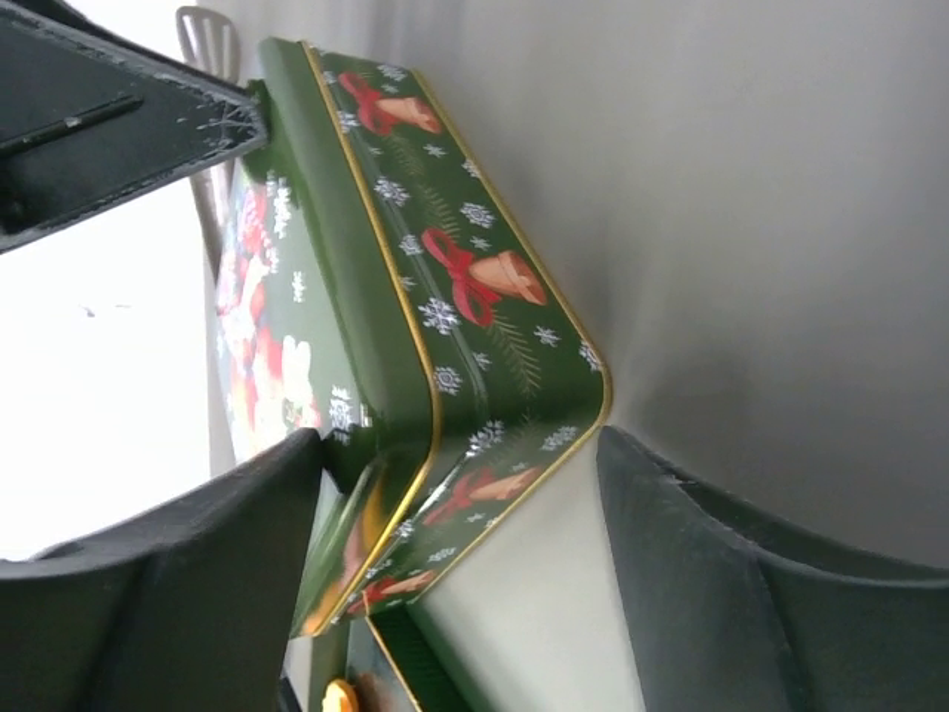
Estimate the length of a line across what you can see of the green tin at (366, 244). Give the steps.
Physical size ≈ 18.1 cm
Edges: (301, 43), (466, 551)
Apparent size = √((466 - 301)² + (551 - 43)²) = 534 px
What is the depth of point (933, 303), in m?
0.093
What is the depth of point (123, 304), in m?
0.678
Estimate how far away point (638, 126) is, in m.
0.138
